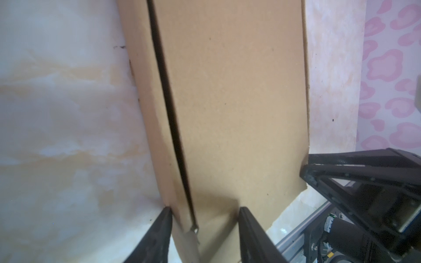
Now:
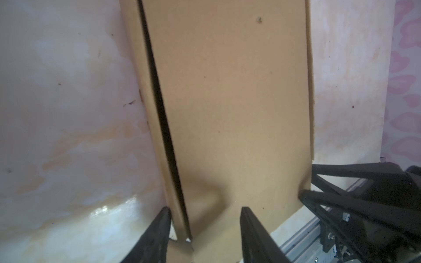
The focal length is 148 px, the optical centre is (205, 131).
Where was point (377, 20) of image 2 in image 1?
[351, 49]
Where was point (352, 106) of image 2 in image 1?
[333, 120]
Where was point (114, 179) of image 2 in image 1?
[87, 131]
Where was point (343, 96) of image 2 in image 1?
[325, 107]
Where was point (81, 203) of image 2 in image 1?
[36, 152]
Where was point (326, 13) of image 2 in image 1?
[314, 29]
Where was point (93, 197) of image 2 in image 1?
[54, 148]
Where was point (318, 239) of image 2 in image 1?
[301, 250]
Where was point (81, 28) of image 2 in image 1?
out of view
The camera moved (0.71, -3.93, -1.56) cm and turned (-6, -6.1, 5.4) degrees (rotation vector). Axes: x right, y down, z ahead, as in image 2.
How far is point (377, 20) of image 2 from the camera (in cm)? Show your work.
In image 1: (351, 49)
Lens distortion: small, but non-square pixels can throw off triangulation
Depth by eye ≈ 34.2 cm
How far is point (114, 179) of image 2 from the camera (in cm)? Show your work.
In image 1: (87, 131)
Lens distortion: small
Without the rotation = (87, 131) rotated by (6, 6.1, -5.4) degrees = (110, 126)
Shift in y = 126 − 179 = -53 px
Pixels from centre = 126 − 131 = -5 px
Depth = (focal length × move down − pixels from centre × move ahead) / shift = (148 × (-3.93) − (-5) × (-1.56)) / (-53) = (-581.64 − 7.8) / (-53) = -589.44 / (-53) = 11.1 cm
